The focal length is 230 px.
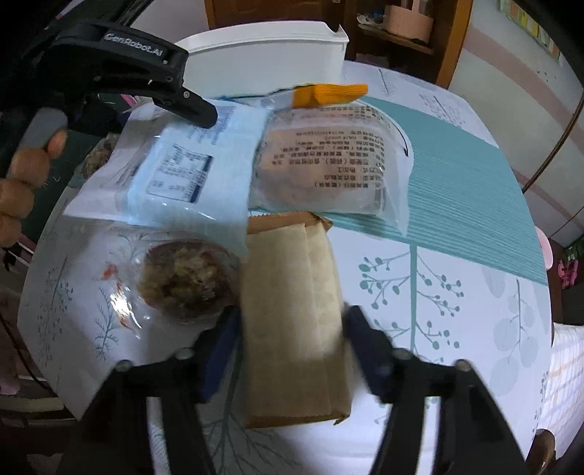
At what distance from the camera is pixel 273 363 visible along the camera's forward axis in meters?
0.097

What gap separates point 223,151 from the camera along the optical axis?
0.123m

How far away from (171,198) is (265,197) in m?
0.059

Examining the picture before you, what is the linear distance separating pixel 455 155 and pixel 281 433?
0.304 m

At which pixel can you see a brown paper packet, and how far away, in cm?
[292,311], 10.7 cm

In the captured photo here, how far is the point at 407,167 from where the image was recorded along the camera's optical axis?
0.578ft

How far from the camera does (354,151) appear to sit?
11.6 centimetres

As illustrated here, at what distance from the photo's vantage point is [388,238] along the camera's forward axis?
0.145 metres

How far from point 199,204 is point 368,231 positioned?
10.9 cm

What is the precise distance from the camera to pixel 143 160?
0.106 metres

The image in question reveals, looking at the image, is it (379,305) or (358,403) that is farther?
(379,305)

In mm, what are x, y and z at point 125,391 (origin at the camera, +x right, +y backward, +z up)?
(-57, -48, -47)

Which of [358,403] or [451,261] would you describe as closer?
[358,403]

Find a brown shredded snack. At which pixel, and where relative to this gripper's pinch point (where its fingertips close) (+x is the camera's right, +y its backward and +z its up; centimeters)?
(186, 281), offset (-5.4, 2.7, 2.1)

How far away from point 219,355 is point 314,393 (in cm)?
4.7

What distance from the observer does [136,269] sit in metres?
0.139

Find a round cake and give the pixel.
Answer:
(329,164)

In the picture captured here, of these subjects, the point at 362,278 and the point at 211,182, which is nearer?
the point at 211,182

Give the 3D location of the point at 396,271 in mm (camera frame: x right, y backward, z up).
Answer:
(68, -134, -13)

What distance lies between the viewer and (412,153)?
18.6 cm
